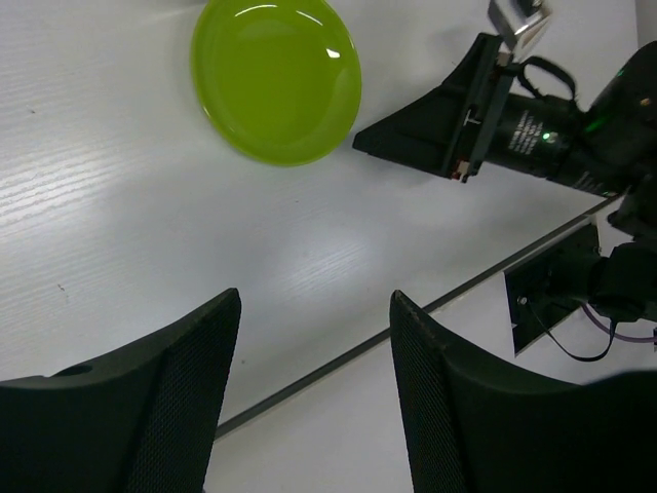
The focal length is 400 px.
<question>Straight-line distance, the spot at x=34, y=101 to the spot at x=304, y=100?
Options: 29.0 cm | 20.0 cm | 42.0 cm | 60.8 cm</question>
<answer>20.0 cm</answer>
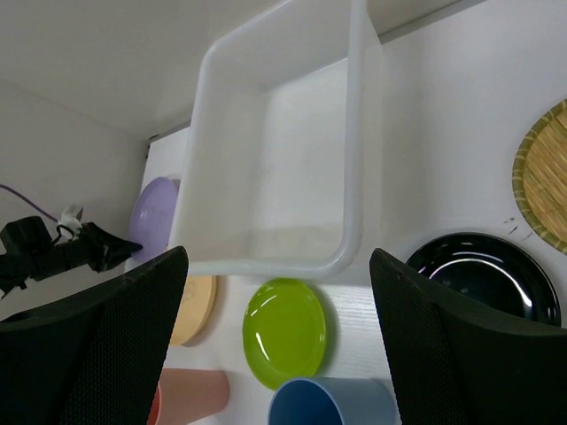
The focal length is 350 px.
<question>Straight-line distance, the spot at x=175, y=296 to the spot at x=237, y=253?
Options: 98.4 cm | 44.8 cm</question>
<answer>44.8 cm</answer>
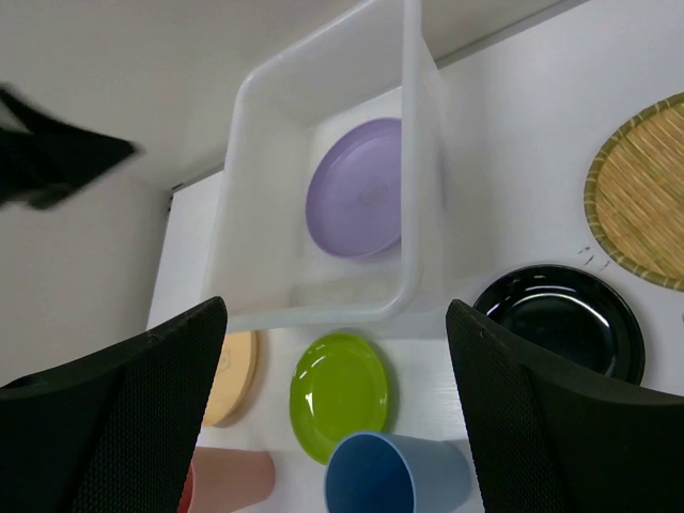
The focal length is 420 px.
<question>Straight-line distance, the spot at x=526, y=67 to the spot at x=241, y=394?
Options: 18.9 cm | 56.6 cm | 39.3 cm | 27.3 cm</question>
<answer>56.6 cm</answer>
